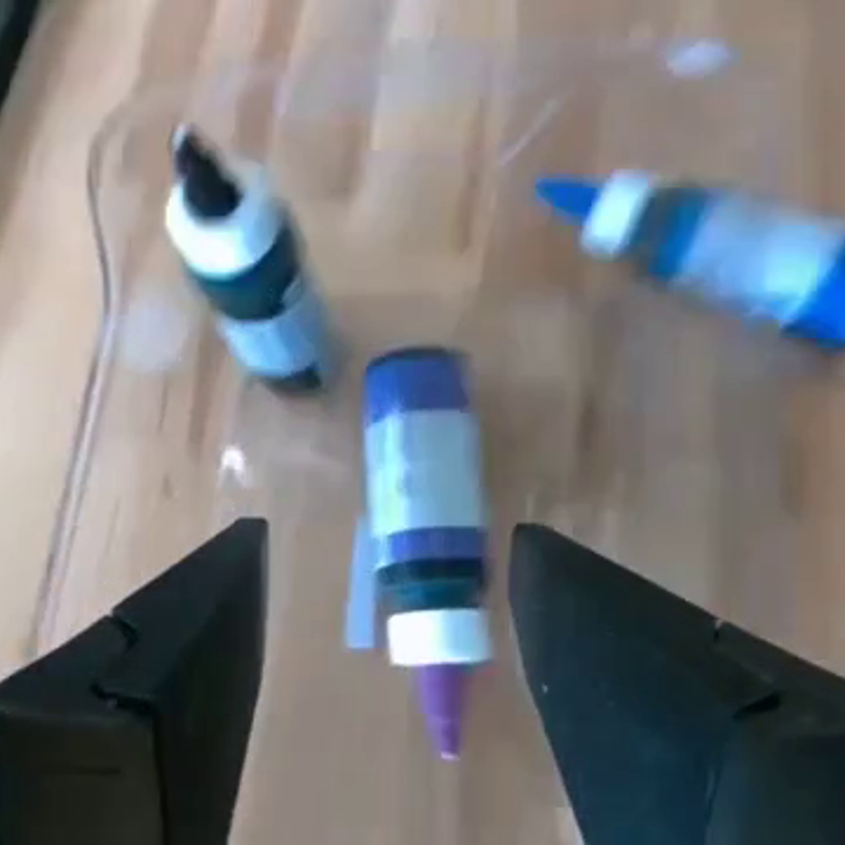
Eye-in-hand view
The blue bottle near column 785, row 266 is at a depth of 9.4 in.
Moving straight along its axis, the tool tip reaches the level of the purple-tipped bottle near column 426, row 491 after 3.7 in.
The horizontal and vertical correction to target the blue bottle near column 785, row 266 is 5.2 in right and 0.9 in up.
To grasp the purple-tipped bottle near column 426, row 491, the jaws have to slide right.
